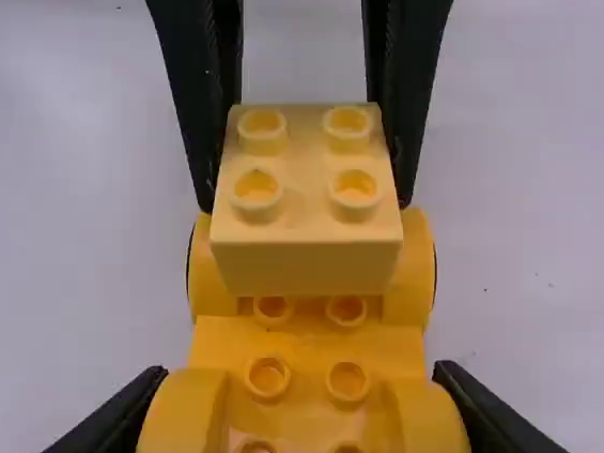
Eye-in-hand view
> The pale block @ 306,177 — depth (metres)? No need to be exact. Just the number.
0.08
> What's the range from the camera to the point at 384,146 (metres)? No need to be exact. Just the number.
0.08
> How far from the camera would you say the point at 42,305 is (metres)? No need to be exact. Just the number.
0.12
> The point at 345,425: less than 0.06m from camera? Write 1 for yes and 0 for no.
0
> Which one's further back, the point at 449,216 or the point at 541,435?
point at 449,216
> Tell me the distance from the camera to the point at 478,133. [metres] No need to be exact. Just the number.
0.18
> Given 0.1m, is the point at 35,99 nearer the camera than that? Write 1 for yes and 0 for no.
0
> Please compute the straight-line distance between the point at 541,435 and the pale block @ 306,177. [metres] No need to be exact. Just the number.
0.06
